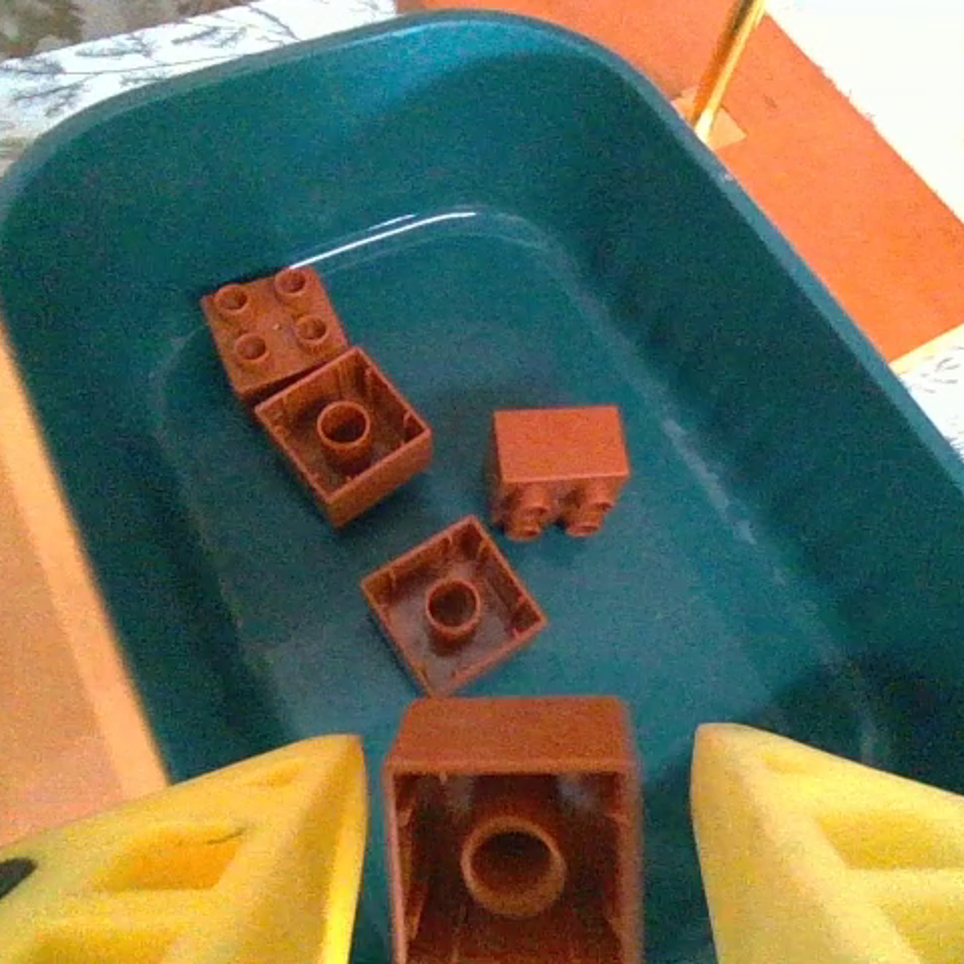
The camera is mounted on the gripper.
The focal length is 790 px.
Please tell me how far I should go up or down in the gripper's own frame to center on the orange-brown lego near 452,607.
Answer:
3.6 centimeters down.
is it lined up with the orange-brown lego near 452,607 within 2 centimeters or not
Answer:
No.
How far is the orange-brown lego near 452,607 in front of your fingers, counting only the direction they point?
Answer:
8.6 centimeters.
